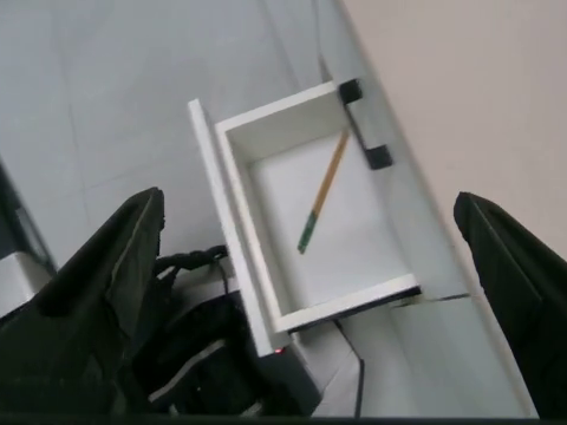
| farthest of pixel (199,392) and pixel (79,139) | pixel (79,139) |
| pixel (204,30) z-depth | 114.6 centimeters |
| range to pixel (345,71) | 38.9 centimeters |
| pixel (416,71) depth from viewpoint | 27.0 centimeters |
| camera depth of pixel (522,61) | 26.5 centimeters |
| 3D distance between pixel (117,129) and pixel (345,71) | 96.2 centimeters |
